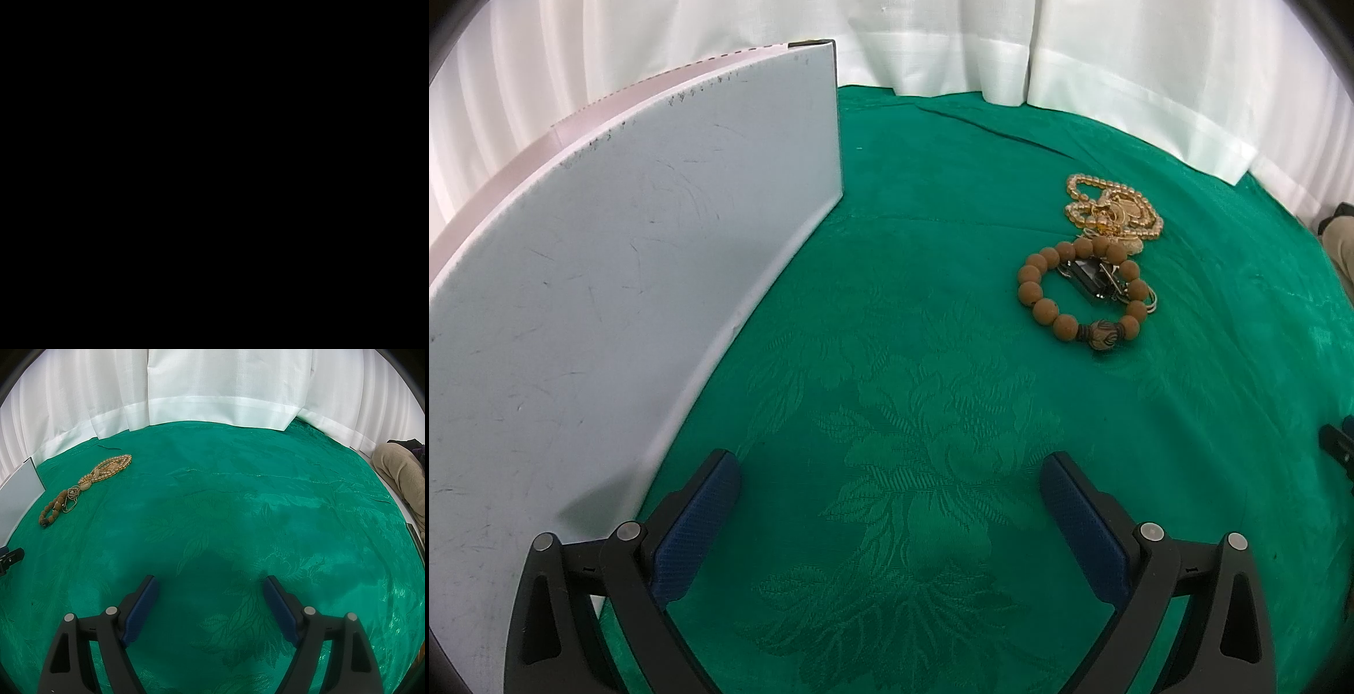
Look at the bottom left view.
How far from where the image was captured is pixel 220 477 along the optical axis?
200mm

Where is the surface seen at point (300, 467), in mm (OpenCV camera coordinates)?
(149, -107, 228)

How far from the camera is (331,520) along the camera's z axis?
155mm

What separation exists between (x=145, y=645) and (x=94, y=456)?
418mm

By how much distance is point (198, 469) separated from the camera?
0.699 feet

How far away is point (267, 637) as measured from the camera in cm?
8.9

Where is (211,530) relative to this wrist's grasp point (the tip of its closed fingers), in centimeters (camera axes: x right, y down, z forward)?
(0.0, -3.8, 1.6)

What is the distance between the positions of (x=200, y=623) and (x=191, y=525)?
0.282ft

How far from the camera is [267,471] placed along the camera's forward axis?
0.698 ft

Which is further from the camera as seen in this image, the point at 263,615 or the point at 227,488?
the point at 227,488

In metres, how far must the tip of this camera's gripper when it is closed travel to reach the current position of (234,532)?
0.043

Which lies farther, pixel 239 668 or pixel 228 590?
pixel 228 590

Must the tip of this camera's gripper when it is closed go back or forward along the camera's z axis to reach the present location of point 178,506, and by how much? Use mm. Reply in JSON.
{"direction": "forward", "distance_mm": 37}

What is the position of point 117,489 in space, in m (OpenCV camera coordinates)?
(-0.126, -0.057, 0.191)

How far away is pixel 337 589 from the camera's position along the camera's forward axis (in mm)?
105

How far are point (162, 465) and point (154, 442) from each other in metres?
0.123

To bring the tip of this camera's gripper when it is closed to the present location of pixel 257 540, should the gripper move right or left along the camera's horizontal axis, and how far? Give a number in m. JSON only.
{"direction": "right", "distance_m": 0.040}

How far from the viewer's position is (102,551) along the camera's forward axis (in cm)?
13.1

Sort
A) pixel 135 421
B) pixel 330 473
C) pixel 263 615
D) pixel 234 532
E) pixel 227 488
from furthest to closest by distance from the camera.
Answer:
1. pixel 135 421
2. pixel 330 473
3. pixel 227 488
4. pixel 234 532
5. pixel 263 615

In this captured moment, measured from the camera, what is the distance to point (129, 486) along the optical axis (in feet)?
0.638

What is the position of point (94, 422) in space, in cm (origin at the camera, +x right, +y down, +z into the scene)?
(-36.4, -34.3, 32.6)

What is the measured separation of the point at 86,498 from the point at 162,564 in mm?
173

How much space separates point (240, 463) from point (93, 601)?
245 mm

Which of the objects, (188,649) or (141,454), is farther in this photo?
(141,454)

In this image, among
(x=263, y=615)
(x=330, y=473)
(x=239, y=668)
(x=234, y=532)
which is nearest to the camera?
(x=239, y=668)

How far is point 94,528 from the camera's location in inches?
5.85

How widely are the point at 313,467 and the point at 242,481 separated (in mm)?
157
